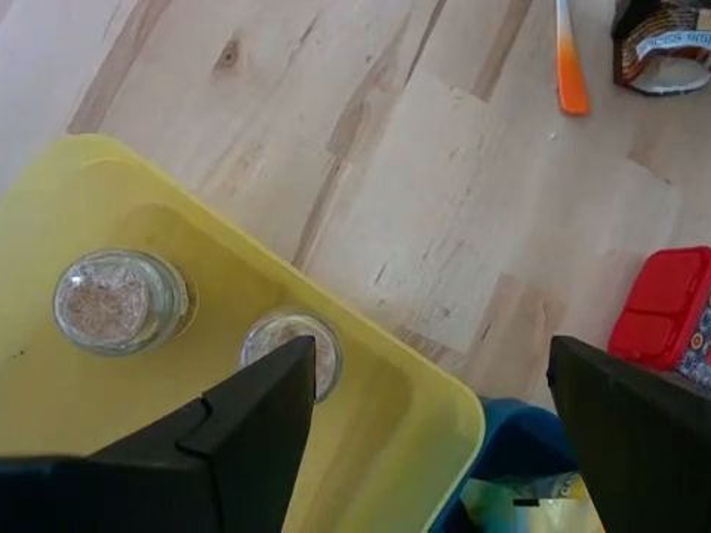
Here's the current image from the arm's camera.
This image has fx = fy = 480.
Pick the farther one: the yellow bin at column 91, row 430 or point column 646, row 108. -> point column 646, row 108
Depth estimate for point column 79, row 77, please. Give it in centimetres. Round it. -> 23 centimetres
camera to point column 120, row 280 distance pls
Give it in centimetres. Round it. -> 17 centimetres
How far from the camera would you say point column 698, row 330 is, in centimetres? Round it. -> 22 centimetres
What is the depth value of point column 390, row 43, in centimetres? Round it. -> 25 centimetres
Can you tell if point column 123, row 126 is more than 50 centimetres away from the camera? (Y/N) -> N
